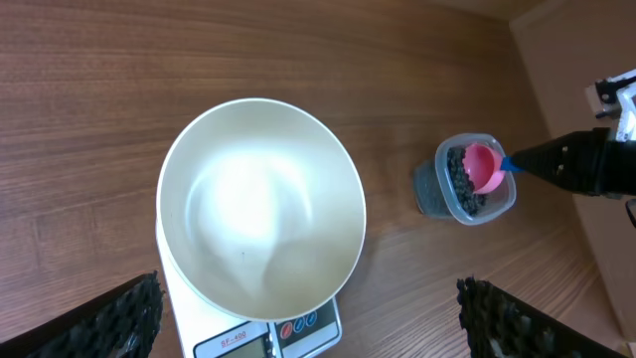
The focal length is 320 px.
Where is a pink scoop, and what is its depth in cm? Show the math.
Position in the image: (482, 159)
Edges: (480, 144), (487, 191)
Apparent size = √((487 − 480)² + (191 − 144)²) = 48 px
Real size ≈ 7.1 cm
Distance from the camera = focal length × real size ÷ apparent size = 320 × 7.1 ÷ 48 = 47.3 cm
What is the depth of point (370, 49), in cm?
50.0
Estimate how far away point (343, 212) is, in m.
0.30
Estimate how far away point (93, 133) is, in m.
0.28
